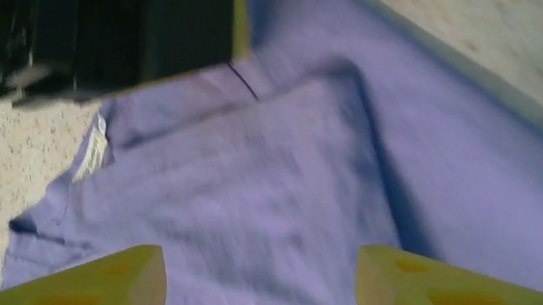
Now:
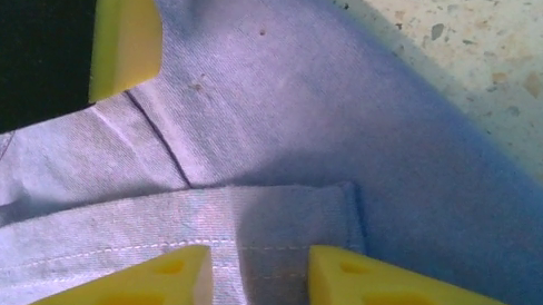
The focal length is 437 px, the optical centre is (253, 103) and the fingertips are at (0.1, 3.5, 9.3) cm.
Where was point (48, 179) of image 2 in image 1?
[159, 117]
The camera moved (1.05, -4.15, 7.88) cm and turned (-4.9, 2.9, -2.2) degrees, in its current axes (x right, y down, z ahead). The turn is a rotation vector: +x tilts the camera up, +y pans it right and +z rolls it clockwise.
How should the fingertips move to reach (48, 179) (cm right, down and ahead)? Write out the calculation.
In image 1: (159, 117)
Lens distortion: small
With the camera's turn undone = (159, 117) rotated by (4.9, -2.9, 2.2) degrees = (136, 75)
Parallax in y = 75 − 179 = -104 px
Pixels from centre = 75 − 103 = -28 px
Depth = (focal length × move down − pixels from centre × move ahead) / parallax = (437 × (-4.15) − (-28) × 7.88) / (-104) = (-1813.55 − (-220.64)) / (-104) = -1592.91 / (-104) = 15.3 cm
Right of the camera = (x − centre x) × depth / focal length = (48 − 253) × 15.3 / 437 = -7.2 cm
Down from the camera = (y − centre y) × depth / focal length = (179 − 103) × 15.3 / 437 = 2.7 cm
Offset = (right, down, depth) − fingertips = (-7.2, 2.7, 15.3) − (0.1, 3.5, 9.3) = (-7.3, -0.8, 6.0) cm
Would the fingertips close on that exact spot? no
